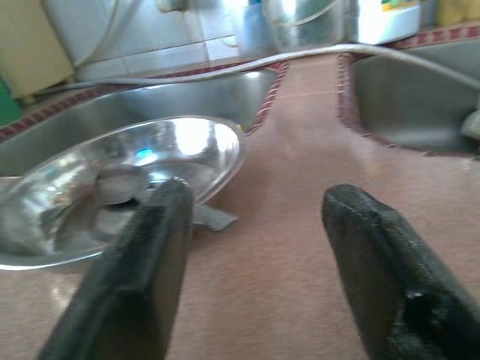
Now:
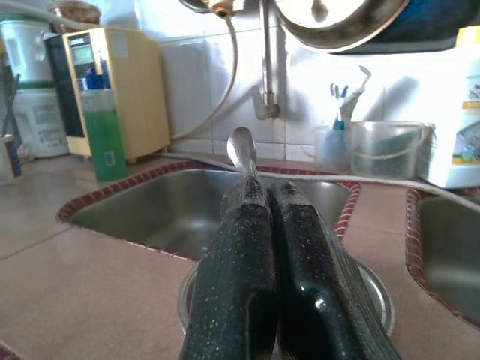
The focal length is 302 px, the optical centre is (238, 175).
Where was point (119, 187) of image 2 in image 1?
[13, 129]
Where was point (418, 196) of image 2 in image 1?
[350, 59]
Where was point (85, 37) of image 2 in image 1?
out of view
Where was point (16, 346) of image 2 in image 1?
out of view
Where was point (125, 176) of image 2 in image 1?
[18, 117]
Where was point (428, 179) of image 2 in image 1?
[359, 39]
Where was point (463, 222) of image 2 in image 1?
[398, 78]
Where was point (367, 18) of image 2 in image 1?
out of view
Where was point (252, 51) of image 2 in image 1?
out of view
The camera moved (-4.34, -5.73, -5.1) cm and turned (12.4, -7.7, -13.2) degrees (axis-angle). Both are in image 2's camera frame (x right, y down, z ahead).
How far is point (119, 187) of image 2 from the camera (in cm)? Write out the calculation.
Match in image 1: (13, 129)
Lens distortion: small
With the camera's turn undone = (13, 129) rotated by (-12.4, 7.7, 13.2) degrees = (82, 155)
Shift in x = 82 - 119 = -37 px
Pixels from centre = 82 - 238 = -156 px
Depth = (focal length * move right - pixels from centre * move ahead) / shift = (302 * (-4.34) - (-156) * (-5.1)) / (-37) = (-1310.68 - 795.6) / (-37) = -2106.28 / (-37) = 56.9 cm
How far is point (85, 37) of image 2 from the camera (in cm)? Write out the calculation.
Match in image 1: out of view, so can't triangulate
Estimated depth: about 61.0 cm
